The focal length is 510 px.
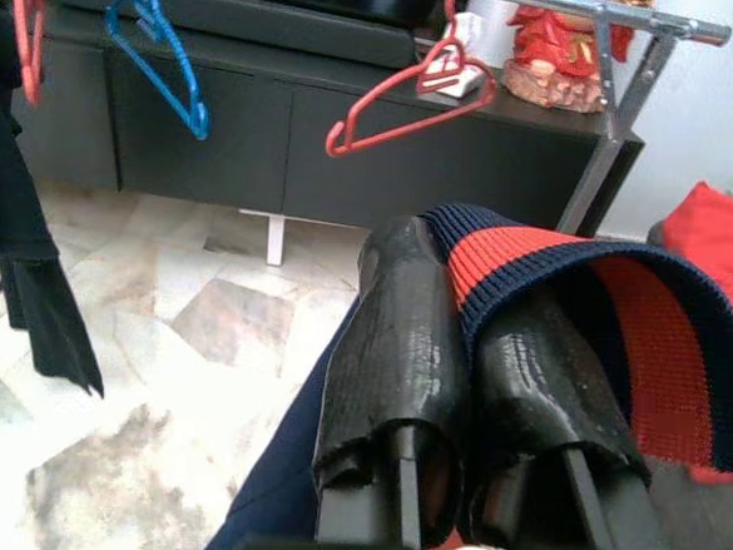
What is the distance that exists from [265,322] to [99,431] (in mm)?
420

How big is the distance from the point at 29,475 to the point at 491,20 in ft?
4.65

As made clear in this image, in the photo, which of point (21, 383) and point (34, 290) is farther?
point (21, 383)

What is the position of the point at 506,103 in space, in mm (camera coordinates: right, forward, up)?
(318, 1135, 389)

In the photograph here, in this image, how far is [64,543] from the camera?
0.81 meters

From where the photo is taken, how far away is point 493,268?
64 millimetres

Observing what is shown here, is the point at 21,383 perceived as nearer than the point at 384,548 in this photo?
No

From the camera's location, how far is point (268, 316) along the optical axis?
126.8 centimetres

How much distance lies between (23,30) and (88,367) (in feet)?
1.71

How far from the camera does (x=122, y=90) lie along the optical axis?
102.1 cm

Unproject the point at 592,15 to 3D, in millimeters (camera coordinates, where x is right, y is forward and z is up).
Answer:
(275, 605, 316)

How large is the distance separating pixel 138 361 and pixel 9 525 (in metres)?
0.35

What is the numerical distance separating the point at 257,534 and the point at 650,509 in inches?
4.69

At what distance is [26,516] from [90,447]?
0.437 feet

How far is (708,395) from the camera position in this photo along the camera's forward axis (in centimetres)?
6.9

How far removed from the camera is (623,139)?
677 mm

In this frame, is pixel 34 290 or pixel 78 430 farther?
pixel 78 430

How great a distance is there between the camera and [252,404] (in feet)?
3.48

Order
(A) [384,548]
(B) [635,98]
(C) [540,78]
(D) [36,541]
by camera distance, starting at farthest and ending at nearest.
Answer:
(C) [540,78] > (D) [36,541] > (B) [635,98] > (A) [384,548]

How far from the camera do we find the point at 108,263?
1.32 metres

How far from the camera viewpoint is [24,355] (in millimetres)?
1063

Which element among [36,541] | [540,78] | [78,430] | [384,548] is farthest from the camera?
[540,78]

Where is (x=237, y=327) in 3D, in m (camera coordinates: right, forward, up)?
(-0.306, 1.221, -0.125)
